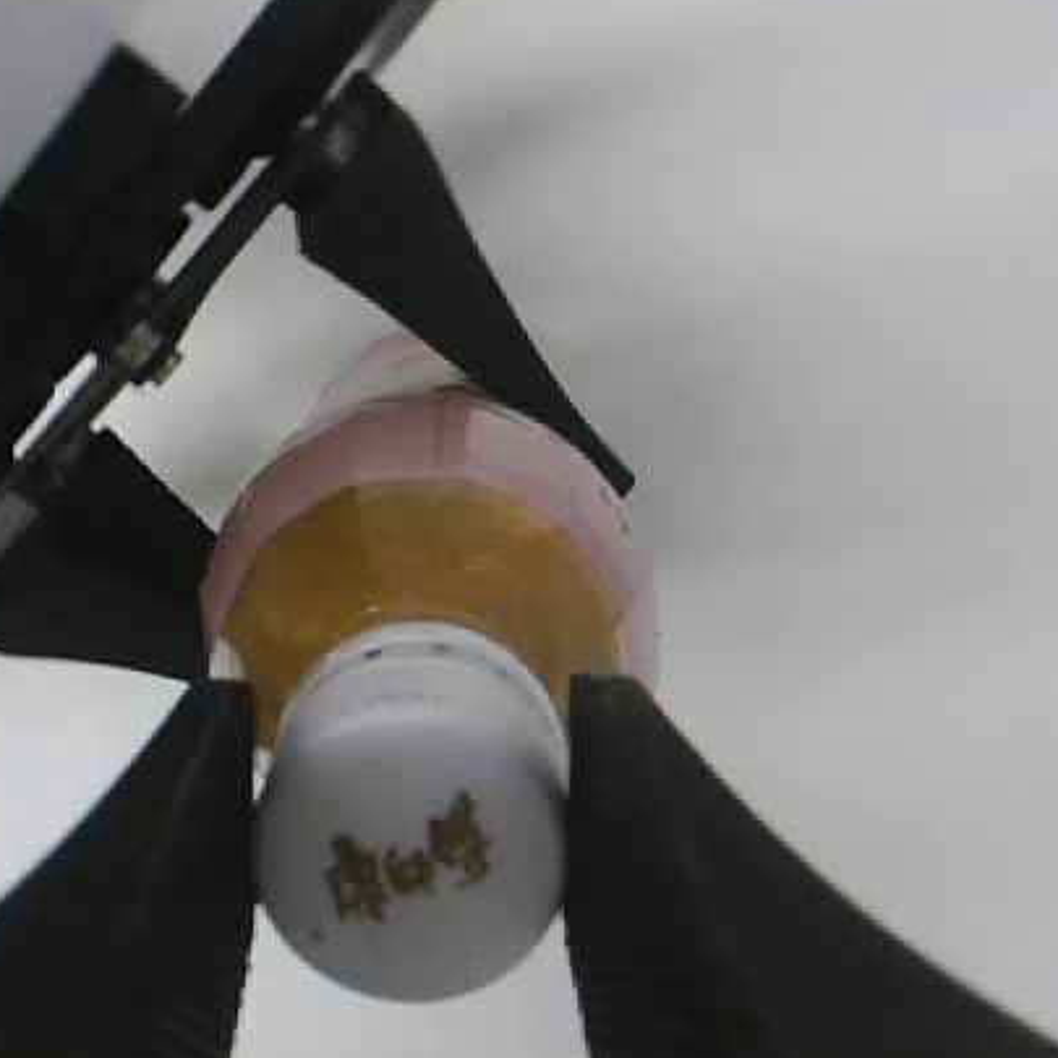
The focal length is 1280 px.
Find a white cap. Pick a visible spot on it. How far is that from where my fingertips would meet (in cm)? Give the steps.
Where the fingertips would meet: at (417, 770), depth ≈ 12.1 cm
White cap: at (408, 829), depth ≈ 11.1 cm
Forward = object depth - fingertip depth = 11.1 - 12.1 = -1.0 cm
Right of the fingertips ≈ -0.1 cm
Down from the fingertips ≈ 0.3 cm
Total distance = √(forward² + right² + down²) = √((-1.0)² + (-0.1)² + 0.3²) = 1.0 cm
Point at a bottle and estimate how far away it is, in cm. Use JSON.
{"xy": [427, 562], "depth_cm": 14.4}
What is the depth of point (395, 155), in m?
0.179
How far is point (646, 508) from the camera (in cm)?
33.0
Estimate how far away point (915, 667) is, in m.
0.337
